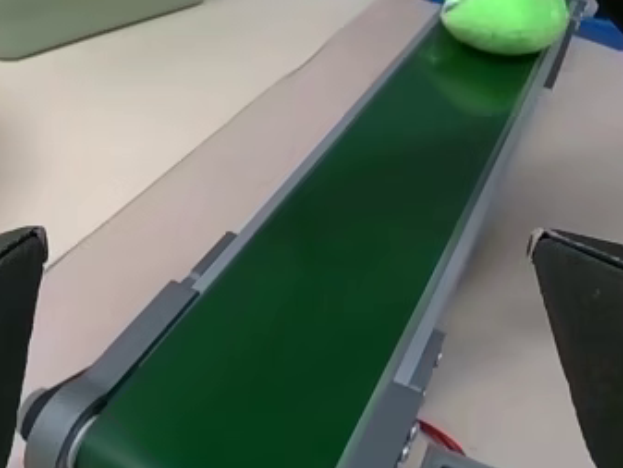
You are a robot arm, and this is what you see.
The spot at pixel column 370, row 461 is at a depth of 243 millimetres.
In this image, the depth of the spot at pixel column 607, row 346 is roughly 90 millimetres.
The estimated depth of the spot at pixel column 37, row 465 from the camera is 234 millimetres.
